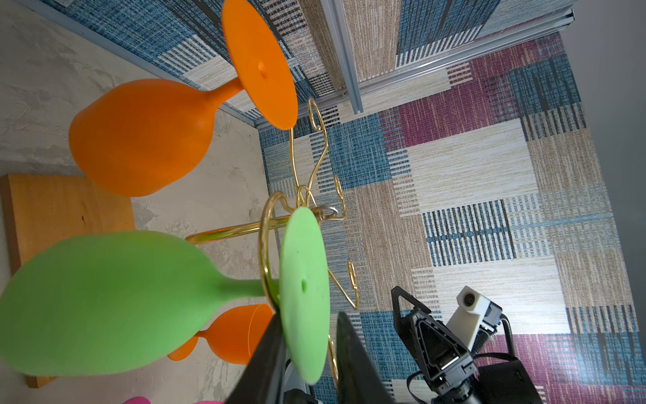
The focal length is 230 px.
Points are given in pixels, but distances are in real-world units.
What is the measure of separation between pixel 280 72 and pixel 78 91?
1.205 ft

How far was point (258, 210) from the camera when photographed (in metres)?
0.745

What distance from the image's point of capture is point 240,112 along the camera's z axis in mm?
776

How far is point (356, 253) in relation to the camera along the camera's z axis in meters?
0.785

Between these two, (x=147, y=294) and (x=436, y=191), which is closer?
(x=147, y=294)

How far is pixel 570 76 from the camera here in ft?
1.980

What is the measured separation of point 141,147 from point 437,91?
79.6 centimetres

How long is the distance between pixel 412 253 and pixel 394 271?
82mm

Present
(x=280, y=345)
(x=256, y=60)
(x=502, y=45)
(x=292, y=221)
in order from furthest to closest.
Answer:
(x=502, y=45) > (x=256, y=60) > (x=292, y=221) > (x=280, y=345)

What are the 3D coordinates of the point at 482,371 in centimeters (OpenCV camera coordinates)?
(26.5, 25.2, 34.6)

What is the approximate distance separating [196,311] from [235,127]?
0.659m

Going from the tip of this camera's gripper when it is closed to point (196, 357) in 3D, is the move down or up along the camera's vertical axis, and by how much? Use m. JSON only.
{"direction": "down", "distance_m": 0.240}

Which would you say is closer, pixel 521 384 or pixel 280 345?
pixel 280 345

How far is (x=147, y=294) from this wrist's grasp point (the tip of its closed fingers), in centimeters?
8.5

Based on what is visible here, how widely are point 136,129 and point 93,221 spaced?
23.0cm

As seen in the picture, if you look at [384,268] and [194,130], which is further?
[384,268]

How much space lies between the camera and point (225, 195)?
604 mm

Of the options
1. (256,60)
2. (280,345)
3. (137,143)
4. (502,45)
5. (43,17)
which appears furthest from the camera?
(502,45)

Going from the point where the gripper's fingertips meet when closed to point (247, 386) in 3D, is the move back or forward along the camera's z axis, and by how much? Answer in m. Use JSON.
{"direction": "back", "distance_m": 0.035}

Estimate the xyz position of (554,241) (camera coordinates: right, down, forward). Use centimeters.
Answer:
(66.1, 11.6, 60.9)

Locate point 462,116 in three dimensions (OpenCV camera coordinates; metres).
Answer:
(0.461, -0.222, 0.681)

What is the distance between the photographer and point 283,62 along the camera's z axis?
0.559ft

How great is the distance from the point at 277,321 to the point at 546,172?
850mm

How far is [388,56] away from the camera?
2.090 feet

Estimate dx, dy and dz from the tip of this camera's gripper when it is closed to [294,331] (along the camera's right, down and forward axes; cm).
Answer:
(-0.5, -0.2, -0.7)

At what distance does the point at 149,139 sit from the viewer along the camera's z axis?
16.5 centimetres

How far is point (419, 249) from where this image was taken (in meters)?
0.717
